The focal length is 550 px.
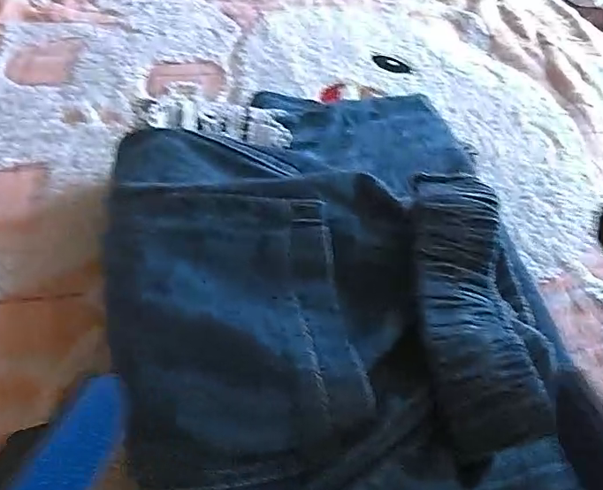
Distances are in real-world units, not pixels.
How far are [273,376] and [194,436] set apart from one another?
0.098ft

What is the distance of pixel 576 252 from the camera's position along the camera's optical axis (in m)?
0.28

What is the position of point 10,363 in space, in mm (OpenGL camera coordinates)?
(-109, -45, -180)

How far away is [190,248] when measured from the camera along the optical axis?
0.18 meters

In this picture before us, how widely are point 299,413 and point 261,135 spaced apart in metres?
0.13

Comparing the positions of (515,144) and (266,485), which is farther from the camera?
(515,144)

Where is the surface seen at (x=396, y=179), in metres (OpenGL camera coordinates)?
(0.044, 0.031, -0.252)

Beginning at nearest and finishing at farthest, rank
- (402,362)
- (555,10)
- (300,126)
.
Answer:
(402,362) → (300,126) → (555,10)

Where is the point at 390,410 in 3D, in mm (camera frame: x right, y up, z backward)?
(26, -50, -158)

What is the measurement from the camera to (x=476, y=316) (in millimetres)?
175

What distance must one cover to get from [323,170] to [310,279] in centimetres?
6.7

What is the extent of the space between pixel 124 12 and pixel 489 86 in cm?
27.5

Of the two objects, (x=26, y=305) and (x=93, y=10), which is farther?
(x=93, y=10)

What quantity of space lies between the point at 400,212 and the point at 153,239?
0.09 meters

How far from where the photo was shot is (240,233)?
18.5 cm

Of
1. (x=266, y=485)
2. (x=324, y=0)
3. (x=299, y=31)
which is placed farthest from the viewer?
(x=324, y=0)

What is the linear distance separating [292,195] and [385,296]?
0.159ft

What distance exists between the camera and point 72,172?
0.24 m

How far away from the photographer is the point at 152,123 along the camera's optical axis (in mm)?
215

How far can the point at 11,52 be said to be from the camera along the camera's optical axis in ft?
0.98

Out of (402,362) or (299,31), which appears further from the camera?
(299,31)

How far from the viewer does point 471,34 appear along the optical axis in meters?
0.46

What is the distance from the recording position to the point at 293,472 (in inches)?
5.74
